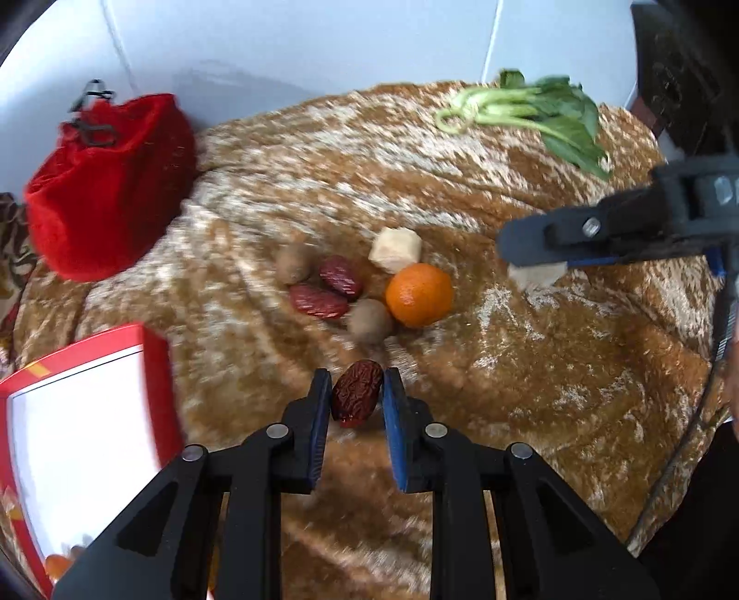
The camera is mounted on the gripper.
1. Say the depth of the pale cut chunk seen at (396,249). Report lengths in m. Reply in plain English.
It's about 0.145 m away.
2. Which one is more in the foreground, the wrinkled red date seen at (356,393) or the mandarin seen at (419,294)? Reply in plain English.
The wrinkled red date is in front.
3. How long would a straight line from the pale cut chunk seen at (396,249) to the wrinkled red date seen at (356,393) be? Report lengths in m. Reply in plain English.
The distance is about 0.076 m.
4. How far into the scene is the brown velvet cloth seen at (530,393), counting from the camera? Report lengths in m. Reply in plain English.
About 0.132 m from the camera.
5. From where this photo was taken, how far away is pixel (297,68)? Report lengths in m. Reply in plain English.
Estimated at 0.207 m.
6. Depth estimate for pixel (451,320), please. Report lengths in m. Reply in plain English.
It's about 0.152 m away.
